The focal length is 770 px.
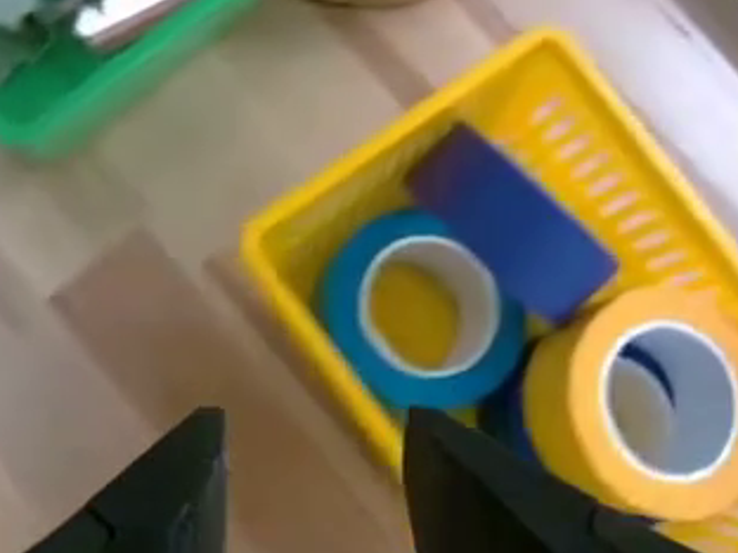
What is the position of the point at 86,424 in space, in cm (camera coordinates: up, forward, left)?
(-4.4, 21.8, 8.4)

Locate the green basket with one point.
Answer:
(72, 81)

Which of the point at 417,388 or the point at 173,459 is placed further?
the point at 417,388

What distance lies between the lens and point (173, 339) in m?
0.231

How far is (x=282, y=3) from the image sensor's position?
267 millimetres

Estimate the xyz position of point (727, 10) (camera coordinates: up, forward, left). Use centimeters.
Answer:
(10.2, 31.9, -13.5)

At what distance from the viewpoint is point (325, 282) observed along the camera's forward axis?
8.80 inches

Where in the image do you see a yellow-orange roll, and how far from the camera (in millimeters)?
(654,412), 239 millimeters

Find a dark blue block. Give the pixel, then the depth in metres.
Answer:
(507, 211), 0.207 metres

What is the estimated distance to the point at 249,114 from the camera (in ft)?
0.834

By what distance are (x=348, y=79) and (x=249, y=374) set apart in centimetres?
10.8

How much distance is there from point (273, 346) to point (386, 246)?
1.89 inches

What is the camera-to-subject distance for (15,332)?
0.217m

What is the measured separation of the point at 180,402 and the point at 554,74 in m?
0.145

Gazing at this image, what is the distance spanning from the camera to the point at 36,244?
0.225 m

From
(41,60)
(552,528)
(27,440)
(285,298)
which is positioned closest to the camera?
(552,528)

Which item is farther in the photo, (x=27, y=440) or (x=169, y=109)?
(x=169, y=109)

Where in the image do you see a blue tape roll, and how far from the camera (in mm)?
[426, 317], 250 mm

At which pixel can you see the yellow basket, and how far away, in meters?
[573, 98], 0.229 meters

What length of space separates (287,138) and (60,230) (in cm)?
8.0

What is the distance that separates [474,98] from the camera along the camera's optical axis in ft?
0.716

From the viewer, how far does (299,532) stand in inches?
9.05
